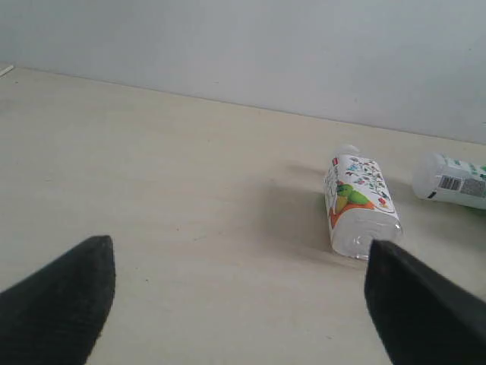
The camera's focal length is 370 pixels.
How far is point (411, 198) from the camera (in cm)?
50.5
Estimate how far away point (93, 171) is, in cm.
44.3
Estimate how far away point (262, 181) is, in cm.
48.1
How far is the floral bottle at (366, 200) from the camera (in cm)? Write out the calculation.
True size ≈ 6.6 cm
Endpoints: (327, 215), (388, 192)
Size in pixels = sqrt((388 - 327)^2 + (215 - 192)^2) = 65 px
Depth = focal length * true size / size in pixels = 370 * 6.6 / 65 = 37.6 cm
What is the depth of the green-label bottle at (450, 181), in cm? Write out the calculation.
True size ≈ 5.7 cm
Endpoints: (447, 202), (454, 159)
Size in pixels = sqrt((454 - 447)^2 + (202 - 159)^2) = 44 px
Depth = focal length * true size / size in pixels = 370 * 5.7 / 44 = 47.9 cm
